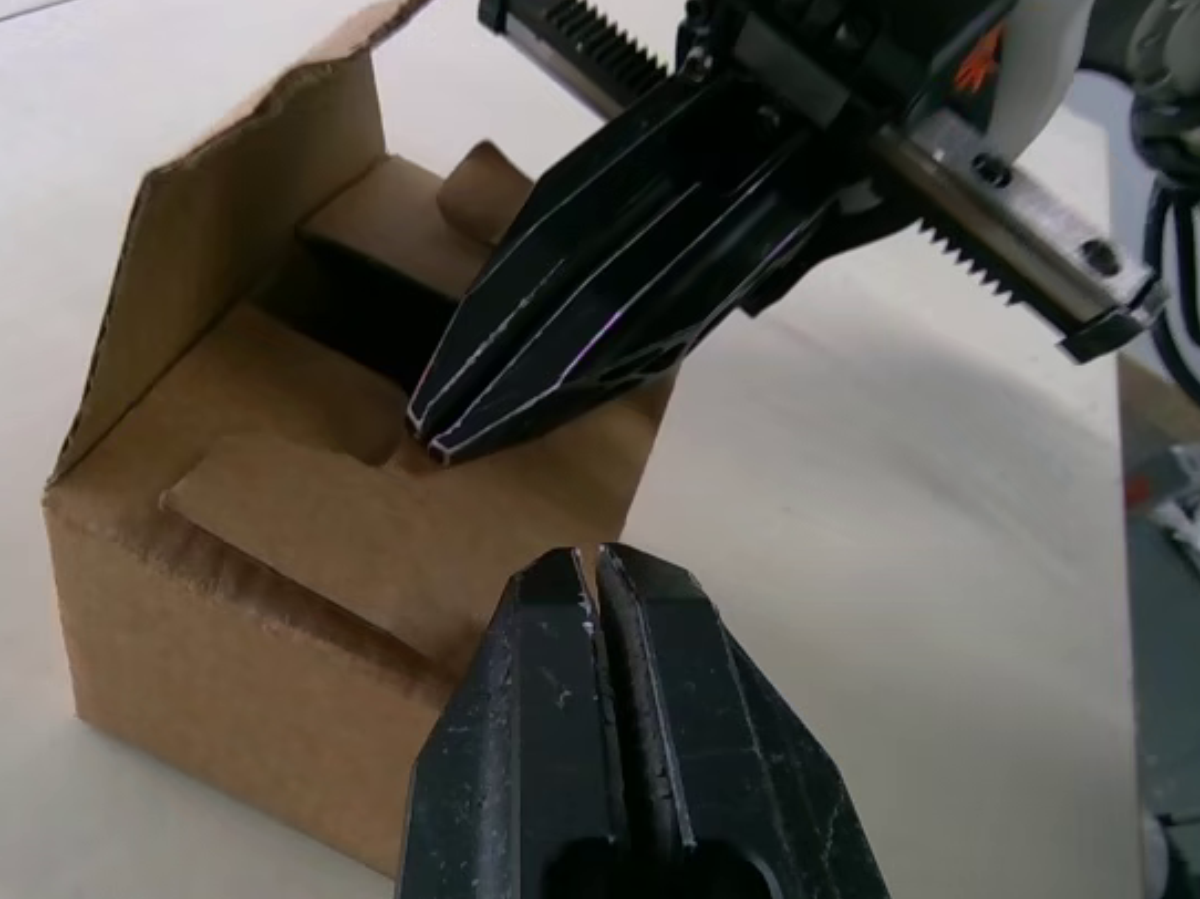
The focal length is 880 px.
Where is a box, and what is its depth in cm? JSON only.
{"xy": [277, 583], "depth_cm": 11.2}
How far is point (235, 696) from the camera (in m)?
0.116
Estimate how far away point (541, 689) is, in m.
0.067
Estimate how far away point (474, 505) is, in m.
0.115
